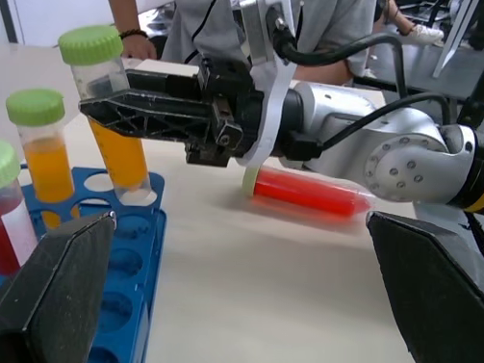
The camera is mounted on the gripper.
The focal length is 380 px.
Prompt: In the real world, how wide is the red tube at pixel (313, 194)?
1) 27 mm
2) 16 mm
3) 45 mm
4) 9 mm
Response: 1)

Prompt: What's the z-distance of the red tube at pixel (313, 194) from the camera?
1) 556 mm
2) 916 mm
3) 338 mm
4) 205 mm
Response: 3)

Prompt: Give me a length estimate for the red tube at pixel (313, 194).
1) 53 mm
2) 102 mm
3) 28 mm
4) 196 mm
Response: 2)

